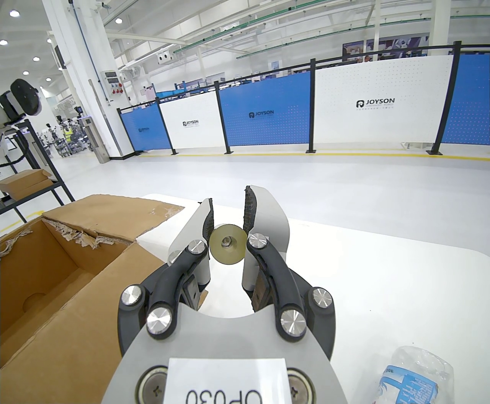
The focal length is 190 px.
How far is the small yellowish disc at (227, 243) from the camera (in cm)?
11.9
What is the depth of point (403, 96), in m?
1.866
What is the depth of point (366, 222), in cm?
129.1
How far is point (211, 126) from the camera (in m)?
3.144
